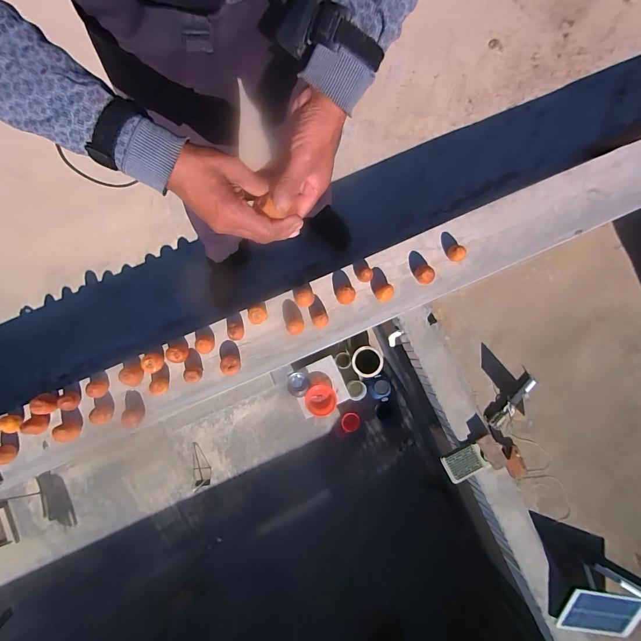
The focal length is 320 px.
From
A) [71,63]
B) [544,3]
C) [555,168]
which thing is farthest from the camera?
[544,3]

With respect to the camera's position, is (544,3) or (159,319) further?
(544,3)

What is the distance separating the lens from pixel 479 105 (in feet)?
4.519

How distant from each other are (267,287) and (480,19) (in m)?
1.521

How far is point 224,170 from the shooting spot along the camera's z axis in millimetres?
366

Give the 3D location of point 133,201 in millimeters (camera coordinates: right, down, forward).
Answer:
(-743, -472, 1284)

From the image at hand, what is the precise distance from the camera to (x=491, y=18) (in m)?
1.430

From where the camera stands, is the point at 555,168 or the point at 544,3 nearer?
the point at 555,168

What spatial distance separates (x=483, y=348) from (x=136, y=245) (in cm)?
252.7

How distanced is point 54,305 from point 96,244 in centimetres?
28.5

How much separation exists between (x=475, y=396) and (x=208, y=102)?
263.5 centimetres

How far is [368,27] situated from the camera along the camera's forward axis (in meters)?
0.320

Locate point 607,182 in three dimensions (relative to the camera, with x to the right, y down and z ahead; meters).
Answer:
(0.865, -0.416, 0.974)

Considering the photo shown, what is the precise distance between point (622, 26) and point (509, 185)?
94.2cm

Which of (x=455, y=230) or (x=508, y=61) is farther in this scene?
(x=508, y=61)

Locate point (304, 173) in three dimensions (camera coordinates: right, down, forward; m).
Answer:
(-0.019, -0.171, 0.375)

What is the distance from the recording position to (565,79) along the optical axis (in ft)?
4.731

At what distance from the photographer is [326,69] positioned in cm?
34.8

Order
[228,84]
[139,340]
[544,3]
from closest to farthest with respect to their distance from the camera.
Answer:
[228,84] < [139,340] < [544,3]

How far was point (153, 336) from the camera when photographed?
1203mm

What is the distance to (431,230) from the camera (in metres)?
0.978

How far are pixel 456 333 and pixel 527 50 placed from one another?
1772mm

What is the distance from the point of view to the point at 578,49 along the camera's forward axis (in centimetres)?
146.0
